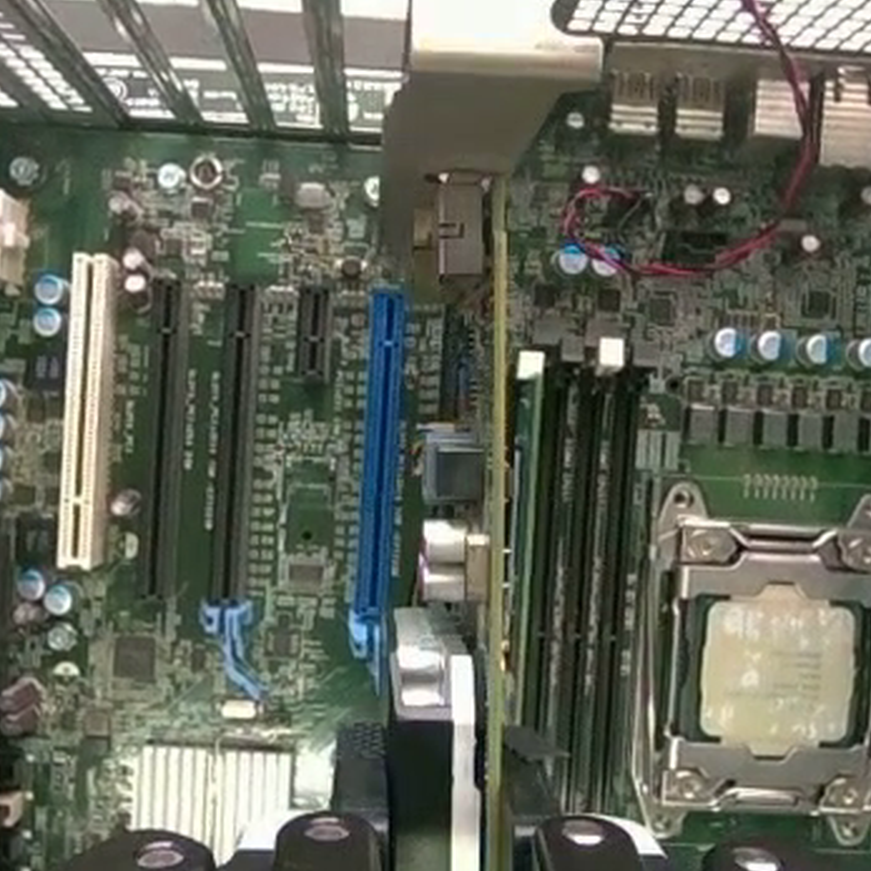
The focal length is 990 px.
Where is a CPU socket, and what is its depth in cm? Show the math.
Pixel: (771, 623)
Opposite edges: (763, 811), (775, 525)
Size in pixels = √((775 − 763)² + (811 − 525)²) = 286 px
Real size ≈ 8.2 cm
Distance = focal length × real size ÷ size in pixels = 990 × 8.2 ÷ 286 = 28.4 cm
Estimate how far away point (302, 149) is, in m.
0.282
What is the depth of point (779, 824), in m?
0.285
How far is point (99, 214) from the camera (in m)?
0.280
